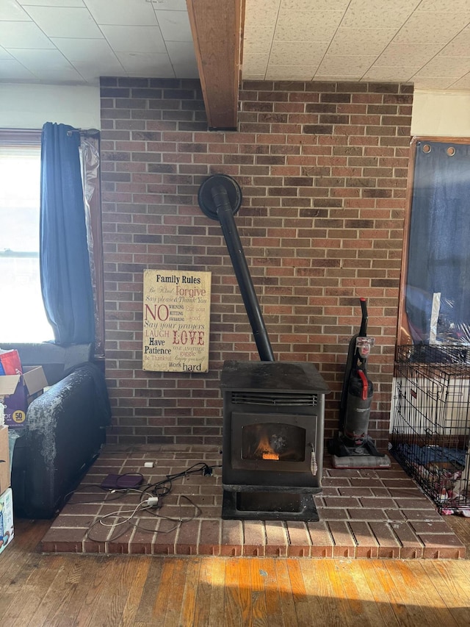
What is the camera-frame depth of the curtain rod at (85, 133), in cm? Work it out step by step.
Edge pixels: (66, 131), (100, 134)
Physical size across the view ≈ 23.3 cm
Apparent size = sqrt((100 - 66)^2 + (134 - 131)^2) = 34 px
Focal length ≈ 420 px
Depth = focal length * physical size / apparent size = 420 * 23.3 / 34 = 287.8 cm
